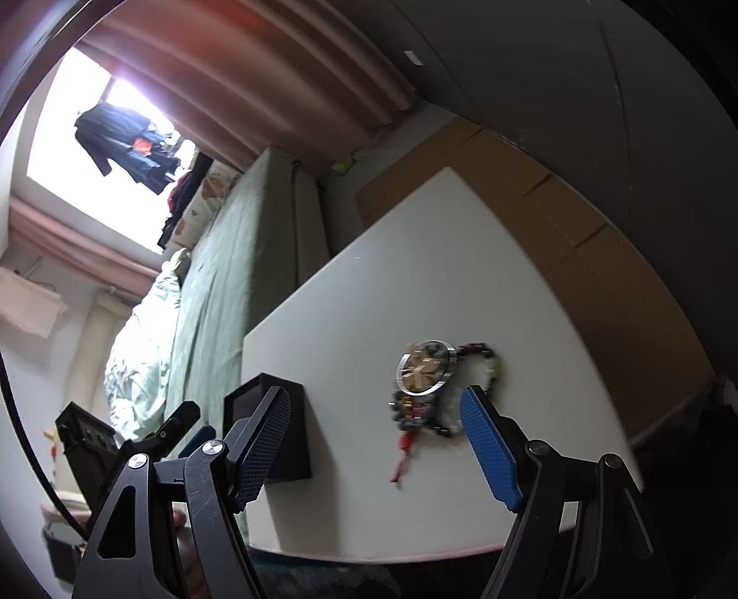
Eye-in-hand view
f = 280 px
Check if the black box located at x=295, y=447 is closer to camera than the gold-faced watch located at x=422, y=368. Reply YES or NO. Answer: NO
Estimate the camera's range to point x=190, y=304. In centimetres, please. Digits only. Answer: 102.3
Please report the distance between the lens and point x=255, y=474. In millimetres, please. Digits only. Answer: 77
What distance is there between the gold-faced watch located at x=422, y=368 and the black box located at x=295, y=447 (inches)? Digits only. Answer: 6.4
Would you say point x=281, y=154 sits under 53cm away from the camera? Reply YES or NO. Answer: NO
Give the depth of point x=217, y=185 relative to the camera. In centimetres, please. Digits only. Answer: 146.1
